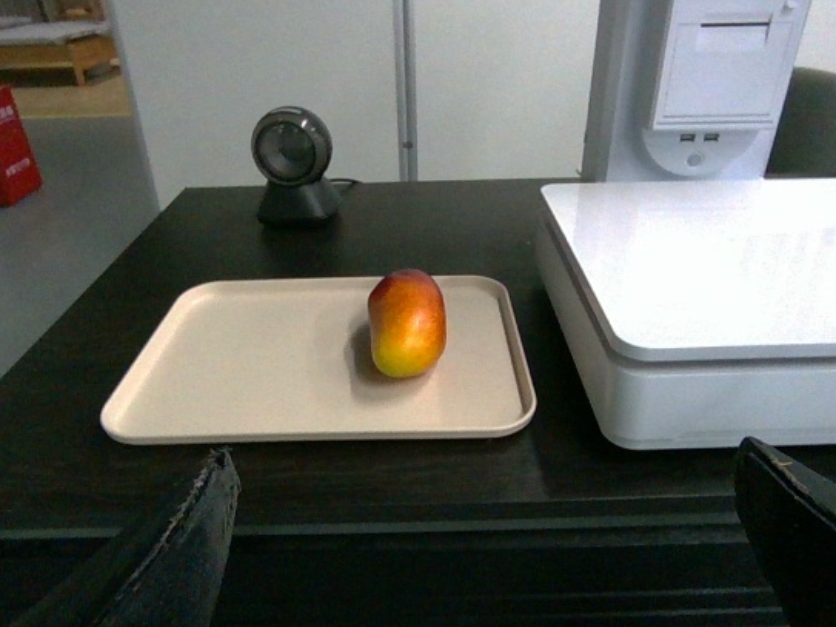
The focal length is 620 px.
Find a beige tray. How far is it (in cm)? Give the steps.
Pixel: (260, 376)
Edges: (136, 360), (524, 352)
Span in the image = sqrt((524 - 136)**2 + (360 - 352)**2) = 388 px
Real span ~ 30.4 cm
Distance = focal length * real span / span in the image = 620 * 30.4 / 388 = 48.6 cm
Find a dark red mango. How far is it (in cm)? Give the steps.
Pixel: (408, 324)
Edges: (370, 325), (447, 325)
Span in the image = 447 - 370 = 77 px
Real span ~ 5.8 cm
Distance = focal length * real span / span in the image = 620 * 5.8 / 77 = 46.7 cm
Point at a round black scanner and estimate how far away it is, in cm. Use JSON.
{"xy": [293, 167], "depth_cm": 72.0}
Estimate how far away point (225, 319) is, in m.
0.552
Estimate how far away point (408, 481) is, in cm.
38.6
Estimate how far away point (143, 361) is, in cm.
48.8
